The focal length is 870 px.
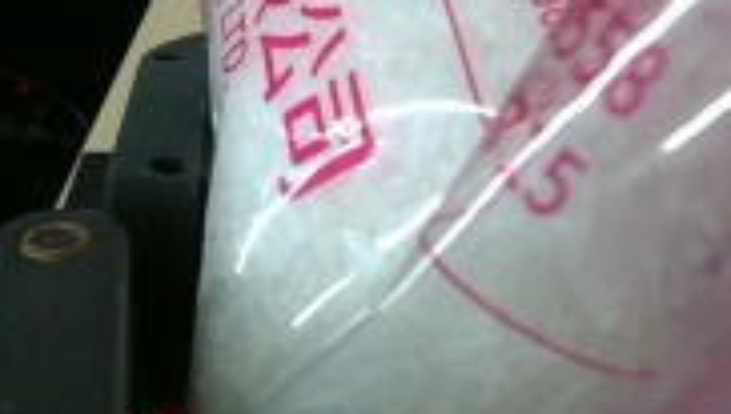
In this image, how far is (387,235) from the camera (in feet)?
0.234

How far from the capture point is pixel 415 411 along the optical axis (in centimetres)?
6.9

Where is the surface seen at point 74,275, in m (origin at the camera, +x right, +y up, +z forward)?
(-0.025, -0.006, 0.072)

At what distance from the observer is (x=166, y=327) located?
87 mm

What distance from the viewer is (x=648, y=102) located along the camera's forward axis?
0.204 ft

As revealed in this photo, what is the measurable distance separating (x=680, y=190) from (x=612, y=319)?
0.010 metres

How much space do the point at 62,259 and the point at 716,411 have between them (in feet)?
0.169

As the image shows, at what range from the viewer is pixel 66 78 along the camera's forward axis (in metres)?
1.902

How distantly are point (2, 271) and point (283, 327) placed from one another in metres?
0.024

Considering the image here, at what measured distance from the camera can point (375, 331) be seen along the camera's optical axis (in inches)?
2.75

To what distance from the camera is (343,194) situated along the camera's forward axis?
74mm

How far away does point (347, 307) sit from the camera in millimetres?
71

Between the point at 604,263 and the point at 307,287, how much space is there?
0.024 meters

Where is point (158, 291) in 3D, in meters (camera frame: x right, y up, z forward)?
(-0.021, -0.008, 0.086)

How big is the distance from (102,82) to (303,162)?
1927 millimetres

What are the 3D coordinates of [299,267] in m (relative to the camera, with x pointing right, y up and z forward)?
(-0.006, -0.005, 0.074)

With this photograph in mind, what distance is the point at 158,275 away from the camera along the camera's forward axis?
0.281 feet
